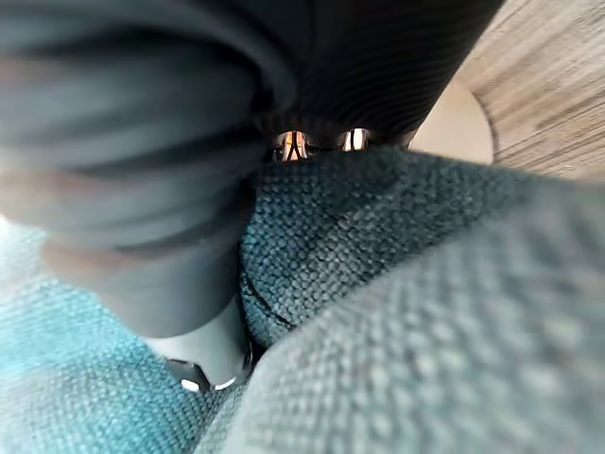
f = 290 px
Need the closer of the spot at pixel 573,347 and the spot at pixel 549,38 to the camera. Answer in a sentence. When the spot at pixel 573,347 and the spot at pixel 549,38 are compared by distance to the camera, the closer is the spot at pixel 573,347.
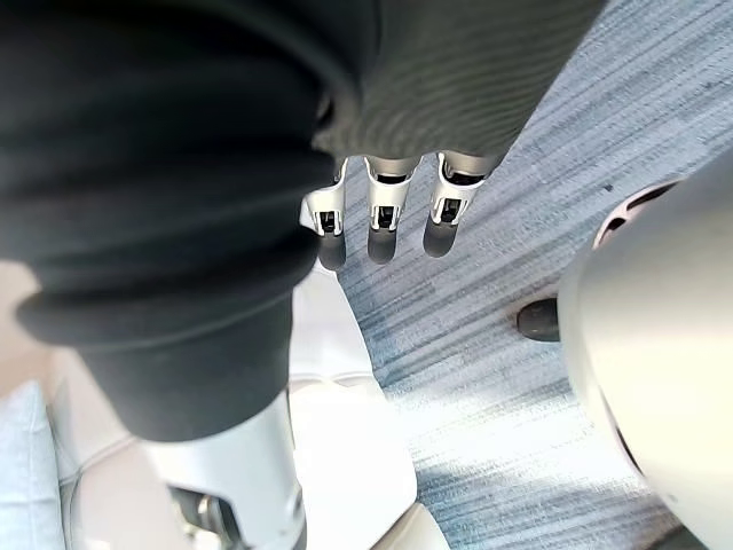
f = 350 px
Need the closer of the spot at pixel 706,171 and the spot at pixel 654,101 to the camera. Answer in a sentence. When the spot at pixel 706,171 and the spot at pixel 654,101 are compared by distance to the camera, the closer is the spot at pixel 706,171.
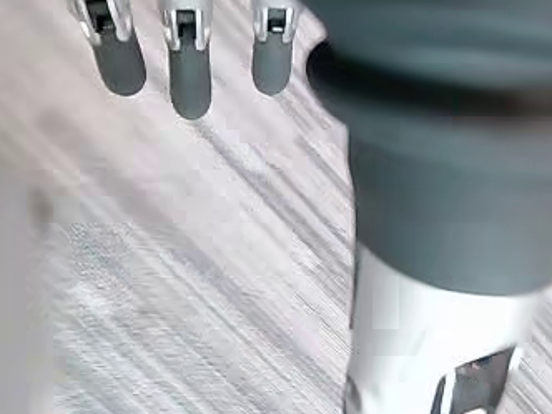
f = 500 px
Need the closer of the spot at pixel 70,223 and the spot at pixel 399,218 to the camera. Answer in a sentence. When the spot at pixel 70,223 and the spot at pixel 399,218 are compared by distance to the camera, the closer is the spot at pixel 399,218.
